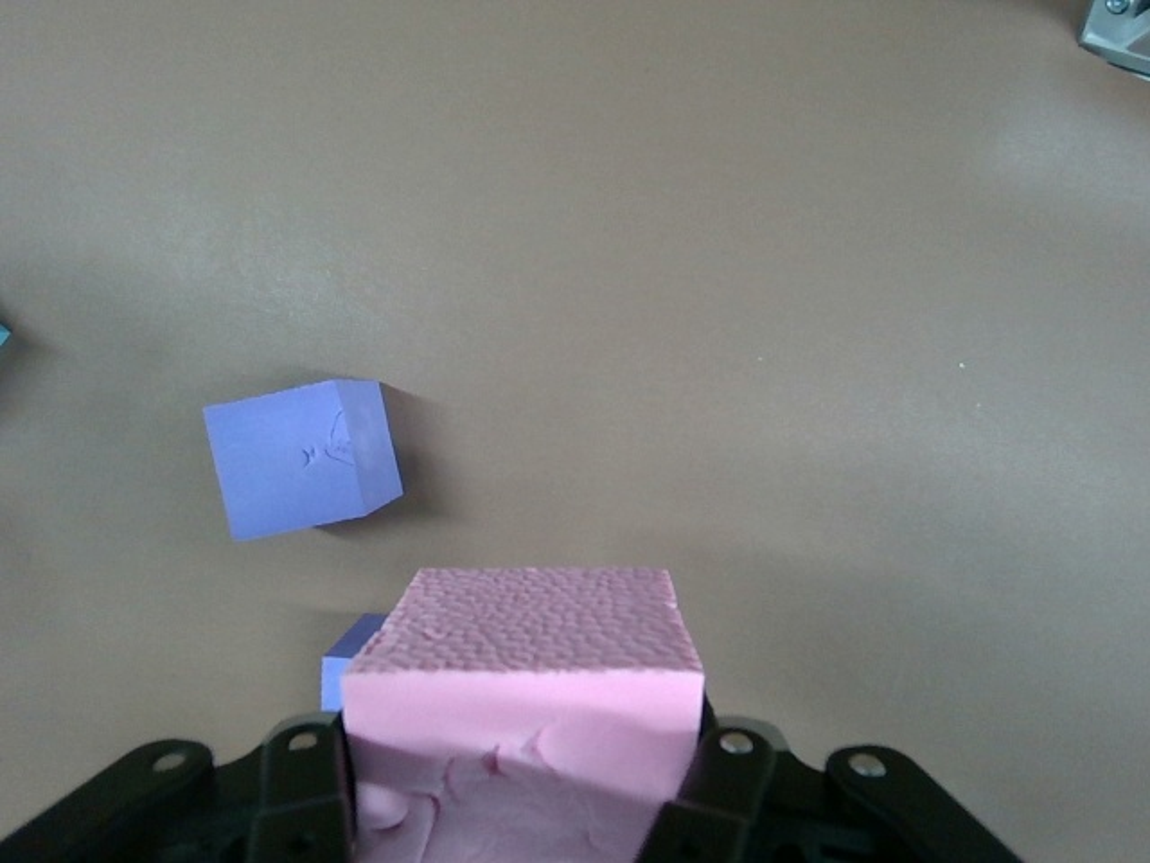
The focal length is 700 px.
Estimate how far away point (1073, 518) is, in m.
0.353
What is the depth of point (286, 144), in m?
0.344
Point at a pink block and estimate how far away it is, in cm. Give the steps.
Position in the image: (525, 702)
Opposite edges: (344, 715), (699, 715)
Size in pixels = 699 - 344 = 355 px
Actual size: about 5.8 cm
Depth = focal length * actual size / size in pixels = 700 * 5.8 / 355 = 11.4 cm
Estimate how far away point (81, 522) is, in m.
0.361
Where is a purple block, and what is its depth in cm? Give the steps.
Position in the image: (306, 453)
Opposite edges: (218, 475), (390, 438)
Size in pixels = sqrt((390 - 218)^2 + (475 - 438)^2) = 176 px
Actual size: about 7.8 cm
Depth = focal length * actual size / size in pixels = 700 * 7.8 / 176 = 31.0 cm
